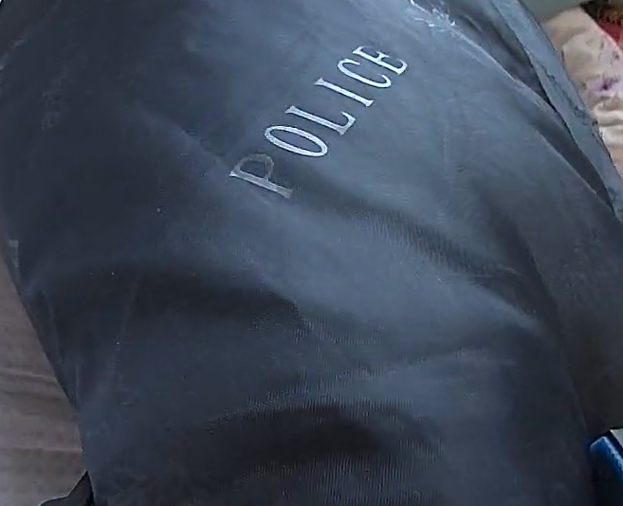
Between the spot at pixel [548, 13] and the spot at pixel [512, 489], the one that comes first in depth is the spot at pixel [512, 489].
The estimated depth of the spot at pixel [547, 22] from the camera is 0.675 m.
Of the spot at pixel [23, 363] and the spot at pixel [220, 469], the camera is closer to the spot at pixel [220, 469].
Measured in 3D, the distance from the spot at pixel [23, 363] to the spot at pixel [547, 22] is 0.711 m.
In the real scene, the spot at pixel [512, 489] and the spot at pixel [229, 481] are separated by 0.044 m, point to point.
